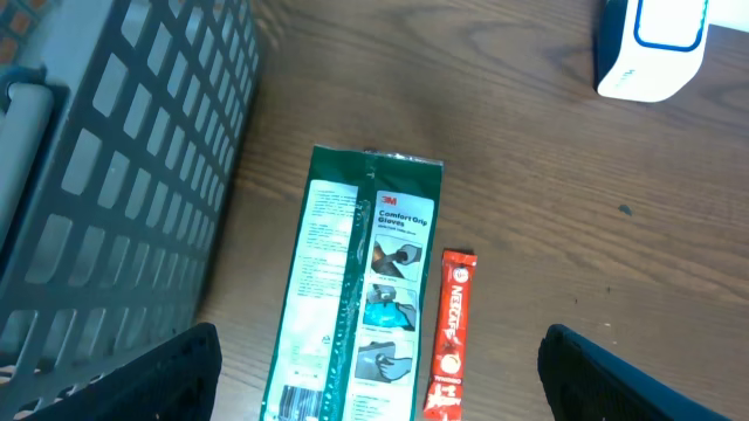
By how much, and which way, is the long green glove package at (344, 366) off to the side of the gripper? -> About 3 centimetres to the left.
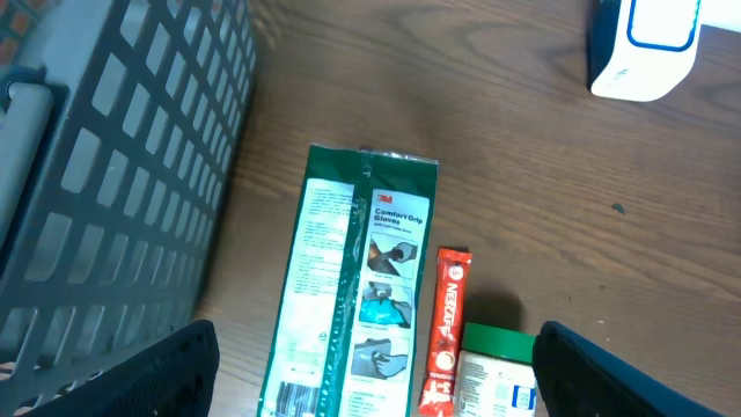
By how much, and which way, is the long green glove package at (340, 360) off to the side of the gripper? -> About 3 centimetres to the left.
